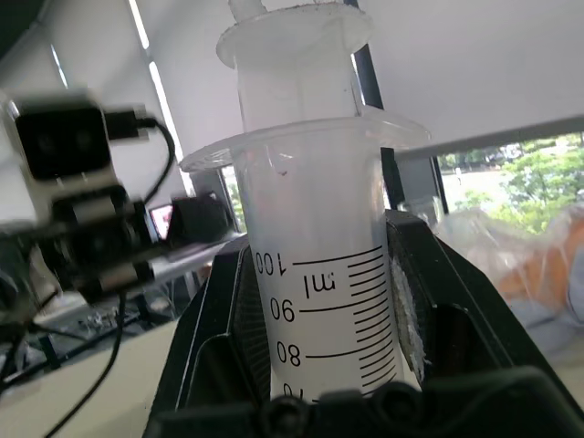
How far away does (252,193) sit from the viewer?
0.265 feet

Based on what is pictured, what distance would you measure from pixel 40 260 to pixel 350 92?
0.566 ft

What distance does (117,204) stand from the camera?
187 mm

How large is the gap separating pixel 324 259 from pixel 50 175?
0.533ft

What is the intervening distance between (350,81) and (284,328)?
57 mm

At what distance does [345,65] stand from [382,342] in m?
0.063

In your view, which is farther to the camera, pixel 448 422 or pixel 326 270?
pixel 326 270

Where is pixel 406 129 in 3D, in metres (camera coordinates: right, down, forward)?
(0.027, -0.020, 0.081)

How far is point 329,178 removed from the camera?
75mm

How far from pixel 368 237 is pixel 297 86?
1.44 inches

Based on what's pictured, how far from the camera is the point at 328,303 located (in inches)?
3.02

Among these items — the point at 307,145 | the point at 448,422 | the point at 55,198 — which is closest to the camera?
the point at 448,422

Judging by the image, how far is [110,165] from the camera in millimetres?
190

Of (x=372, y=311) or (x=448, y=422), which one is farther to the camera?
(x=372, y=311)

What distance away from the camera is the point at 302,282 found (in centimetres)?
7.6

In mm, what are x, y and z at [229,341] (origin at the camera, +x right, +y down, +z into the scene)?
(-10, 21, 61)

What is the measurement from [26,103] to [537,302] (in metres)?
0.357

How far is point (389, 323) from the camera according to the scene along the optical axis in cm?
8.3

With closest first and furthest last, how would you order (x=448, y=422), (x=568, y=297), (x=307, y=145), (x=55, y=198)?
(x=448, y=422)
(x=307, y=145)
(x=55, y=198)
(x=568, y=297)

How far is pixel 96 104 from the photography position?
7.45 inches

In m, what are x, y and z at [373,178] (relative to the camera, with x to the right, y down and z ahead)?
(0.019, -0.009, 0.080)

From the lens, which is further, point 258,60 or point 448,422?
point 258,60

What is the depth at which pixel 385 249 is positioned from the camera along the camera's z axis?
82 millimetres
